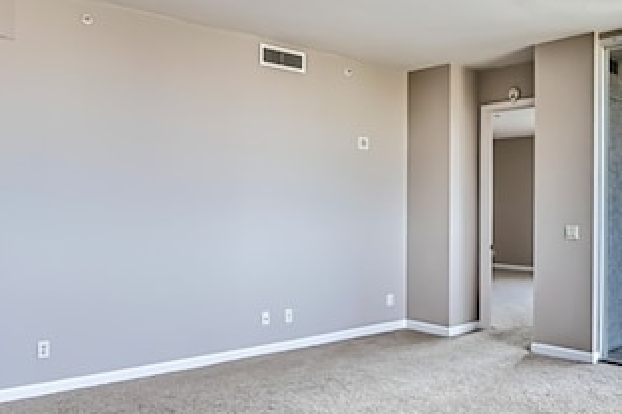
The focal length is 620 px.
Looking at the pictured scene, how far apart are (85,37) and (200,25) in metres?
0.91

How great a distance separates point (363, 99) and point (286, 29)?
1370mm

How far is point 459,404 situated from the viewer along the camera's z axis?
4101mm

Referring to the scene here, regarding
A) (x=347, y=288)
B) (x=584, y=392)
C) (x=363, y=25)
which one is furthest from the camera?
(x=347, y=288)

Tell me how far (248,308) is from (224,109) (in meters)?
1.77

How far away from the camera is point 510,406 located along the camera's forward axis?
3993 mm

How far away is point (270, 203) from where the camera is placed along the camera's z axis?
231 inches

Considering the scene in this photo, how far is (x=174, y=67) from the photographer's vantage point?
17.5 feet

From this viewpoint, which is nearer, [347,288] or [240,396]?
[240,396]

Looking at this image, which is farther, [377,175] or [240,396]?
[377,175]

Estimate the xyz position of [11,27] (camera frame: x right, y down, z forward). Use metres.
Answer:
(-1.95, -1.21, 4.62)

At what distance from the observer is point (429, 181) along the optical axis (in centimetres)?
658

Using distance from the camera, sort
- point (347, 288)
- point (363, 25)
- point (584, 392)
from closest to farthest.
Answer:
point (584, 392)
point (363, 25)
point (347, 288)

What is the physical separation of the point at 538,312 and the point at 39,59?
4.50m

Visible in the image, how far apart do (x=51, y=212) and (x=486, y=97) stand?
4.28 m

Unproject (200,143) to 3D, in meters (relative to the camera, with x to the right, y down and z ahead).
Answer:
(-0.88, -0.53, 5.47)

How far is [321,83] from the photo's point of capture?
619cm

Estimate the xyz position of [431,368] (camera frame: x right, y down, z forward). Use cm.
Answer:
(102, 136, 505)

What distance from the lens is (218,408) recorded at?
429cm

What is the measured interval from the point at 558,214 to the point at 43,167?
4.16 metres

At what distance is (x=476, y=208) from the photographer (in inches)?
259

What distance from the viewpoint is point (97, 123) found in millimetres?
5015

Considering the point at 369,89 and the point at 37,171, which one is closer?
the point at 37,171
